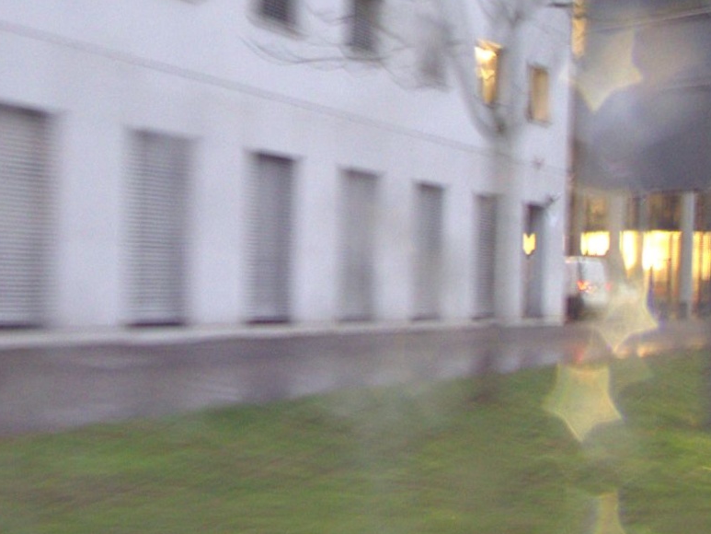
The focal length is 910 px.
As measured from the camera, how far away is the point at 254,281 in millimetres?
15973

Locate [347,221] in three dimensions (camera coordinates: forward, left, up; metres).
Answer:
(18.31, 0.22, 0.86)

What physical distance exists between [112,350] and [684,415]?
22.6 feet

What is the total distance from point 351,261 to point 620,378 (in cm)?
787

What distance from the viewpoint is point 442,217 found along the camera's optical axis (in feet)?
69.7

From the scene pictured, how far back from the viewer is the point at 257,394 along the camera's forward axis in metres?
8.32

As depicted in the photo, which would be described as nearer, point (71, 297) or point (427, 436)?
point (427, 436)

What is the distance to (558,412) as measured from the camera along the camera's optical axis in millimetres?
8288

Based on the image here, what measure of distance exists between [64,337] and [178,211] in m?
3.03

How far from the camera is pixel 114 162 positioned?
13080mm

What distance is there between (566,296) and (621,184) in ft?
56.4

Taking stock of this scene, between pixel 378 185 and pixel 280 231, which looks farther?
pixel 378 185

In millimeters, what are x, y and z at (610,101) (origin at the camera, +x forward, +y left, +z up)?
(9686, -2490, 1579)

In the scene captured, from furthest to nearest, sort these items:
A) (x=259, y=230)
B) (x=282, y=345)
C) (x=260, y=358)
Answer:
1. (x=259, y=230)
2. (x=282, y=345)
3. (x=260, y=358)

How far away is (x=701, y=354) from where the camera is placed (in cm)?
1554

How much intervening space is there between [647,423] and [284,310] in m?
9.22

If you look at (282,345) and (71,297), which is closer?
(71,297)

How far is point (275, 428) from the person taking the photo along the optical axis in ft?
22.0

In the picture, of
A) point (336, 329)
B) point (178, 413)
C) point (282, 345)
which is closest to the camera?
point (178, 413)

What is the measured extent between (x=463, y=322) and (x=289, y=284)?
20.4 ft

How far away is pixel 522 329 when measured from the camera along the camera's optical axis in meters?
21.2

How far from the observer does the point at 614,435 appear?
24.3 ft

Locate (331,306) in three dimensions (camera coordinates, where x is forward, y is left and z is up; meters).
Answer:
(17.46, 0.49, -0.71)
